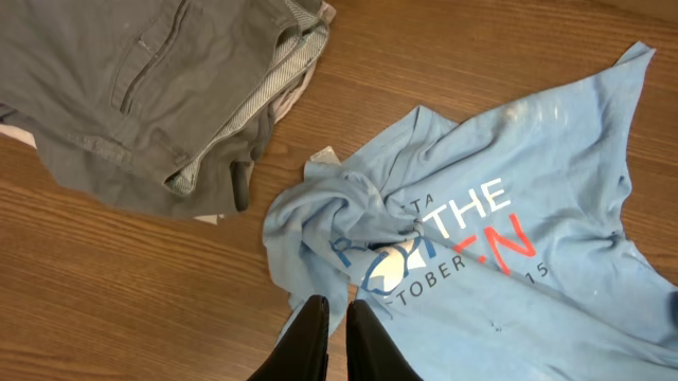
distance camera pixel (x=468, y=266) 37.3 cm
Please tell me the depth of pixel (x=356, y=84) as seen from the camera. 38.2 cm
What's the distance to pixel (x=361, y=70) from the camera position? 38.3 cm
